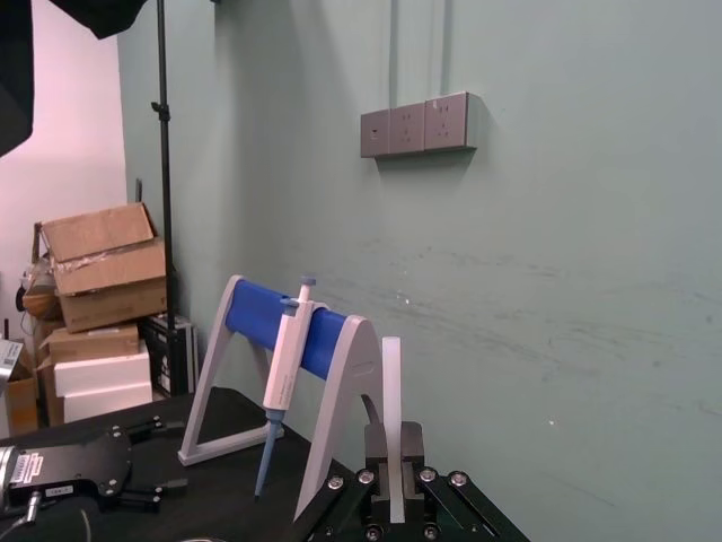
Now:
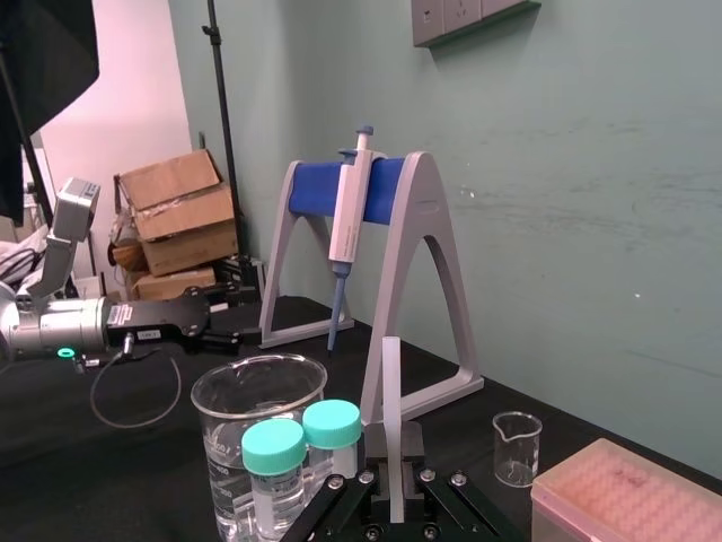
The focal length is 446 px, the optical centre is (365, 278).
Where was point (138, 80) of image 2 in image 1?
[74, 119]
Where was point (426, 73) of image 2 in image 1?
[371, 181]
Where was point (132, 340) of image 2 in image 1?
[38, 500]
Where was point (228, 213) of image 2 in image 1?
[160, 271]
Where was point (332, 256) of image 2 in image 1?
[266, 402]
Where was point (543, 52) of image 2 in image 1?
[476, 189]
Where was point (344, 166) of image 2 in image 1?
[285, 316]
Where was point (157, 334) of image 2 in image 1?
[69, 490]
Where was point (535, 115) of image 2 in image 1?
[467, 242]
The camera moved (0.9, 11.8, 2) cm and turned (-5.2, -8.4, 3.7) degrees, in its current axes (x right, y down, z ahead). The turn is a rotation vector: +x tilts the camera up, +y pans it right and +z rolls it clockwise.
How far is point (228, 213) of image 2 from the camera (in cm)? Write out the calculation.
Match in image 1: (160, 271)
Lens distortion: small
Without the rotation = (160, 271) rotated by (5.2, 8.4, -3.7) degrees = (233, 242)
Disparity in y = 242 - 213 = 29 px
Pixels from centre = 242 - 278 = -36 px
Depth = (focal length * move down - pixels from centre * move ahead) / disparity = (446 * 11.8 - (-36) * 2) / 29 = (5262.8 - (-72)) / 29 = 5334.8 / 29 = 184.0 cm
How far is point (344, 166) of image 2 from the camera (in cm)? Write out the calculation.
Match in image 1: (285, 316)
Lens distortion: small
Without the rotation = (285, 316) rotated by (5.2, 8.4, -3.7) degrees = (353, 278)
Disparity in y = 278 - 166 = 112 px
Pixels from centre = 278 - 278 = 0 px
Depth = (focal length * move down - pixels from centre * move ahead) / disparity = (446 * 11.8 - 0 * 2) / 112 = (5262.8 - 0) / 112 = 5262.8 / 112 = 47.0 cm
